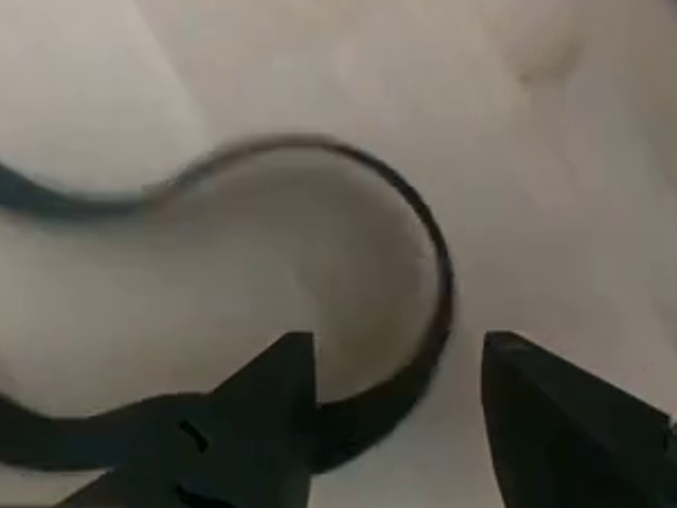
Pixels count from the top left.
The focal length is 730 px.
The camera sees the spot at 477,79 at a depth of 116 mm.
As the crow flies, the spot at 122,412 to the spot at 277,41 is 63 mm.
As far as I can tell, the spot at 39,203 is 111 mm from the camera.
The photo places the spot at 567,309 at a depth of 118 mm.
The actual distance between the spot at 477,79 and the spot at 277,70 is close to 32 mm.
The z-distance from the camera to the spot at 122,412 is 112 mm.
